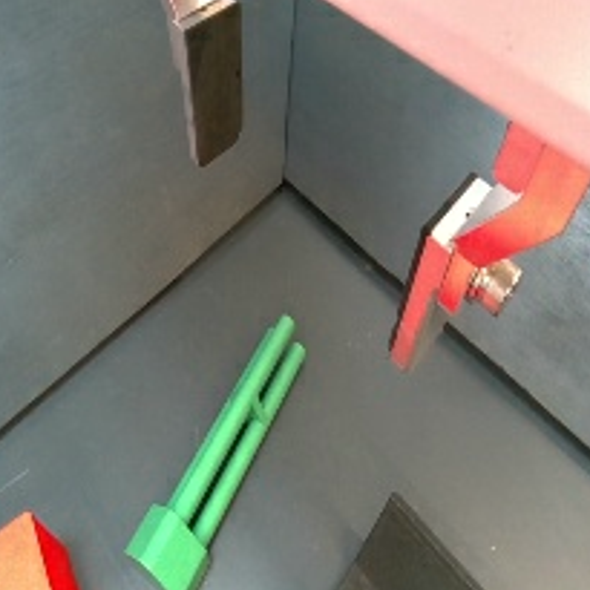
the spot at x=179, y=338 depth from viewpoint (inches) = 13.3
the spot at x=119, y=433 depth from viewpoint (inches) = 11.7
the spot at x=44, y=179 depth from viewpoint (inches) = 11.8
the spot at x=200, y=441 depth from viewpoint (inches) = 11.7
the spot at x=70, y=191 depth from viewpoint (inches) = 12.2
the spot at x=320, y=228 depth from viewpoint (inches) = 15.6
